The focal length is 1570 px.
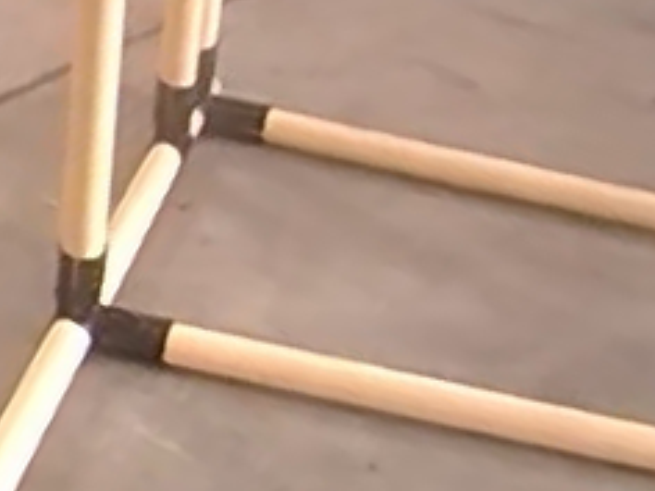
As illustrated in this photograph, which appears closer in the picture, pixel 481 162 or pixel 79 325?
pixel 79 325

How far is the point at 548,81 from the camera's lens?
1443mm

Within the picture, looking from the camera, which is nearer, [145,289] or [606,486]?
[606,486]

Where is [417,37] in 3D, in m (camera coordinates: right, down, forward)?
(0.084, -0.195, 1.478)

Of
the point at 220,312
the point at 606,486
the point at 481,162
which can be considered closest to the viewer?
the point at 606,486

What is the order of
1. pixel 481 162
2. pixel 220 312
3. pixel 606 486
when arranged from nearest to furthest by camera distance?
pixel 606 486
pixel 220 312
pixel 481 162

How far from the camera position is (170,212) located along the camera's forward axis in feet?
3.916

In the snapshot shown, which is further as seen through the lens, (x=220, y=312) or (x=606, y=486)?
(x=220, y=312)

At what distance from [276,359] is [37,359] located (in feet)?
0.511

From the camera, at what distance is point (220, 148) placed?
1.253m

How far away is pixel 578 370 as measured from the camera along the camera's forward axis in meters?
1.087

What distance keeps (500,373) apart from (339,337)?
0.111 meters

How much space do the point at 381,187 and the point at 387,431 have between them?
11.56 inches

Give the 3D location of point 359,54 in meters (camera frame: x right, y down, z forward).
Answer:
(0.029, -0.175, 1.441)

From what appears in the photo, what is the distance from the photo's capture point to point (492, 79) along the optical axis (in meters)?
1.439

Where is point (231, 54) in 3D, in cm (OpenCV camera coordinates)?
(-8.5, -16.9, 138.7)

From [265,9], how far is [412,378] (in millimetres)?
559

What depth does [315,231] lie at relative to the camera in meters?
1.203

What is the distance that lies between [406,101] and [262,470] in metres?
0.503

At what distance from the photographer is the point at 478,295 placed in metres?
1.162

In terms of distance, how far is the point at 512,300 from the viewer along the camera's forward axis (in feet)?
3.823

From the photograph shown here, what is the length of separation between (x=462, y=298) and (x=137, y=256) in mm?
239

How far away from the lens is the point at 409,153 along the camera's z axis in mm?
1270
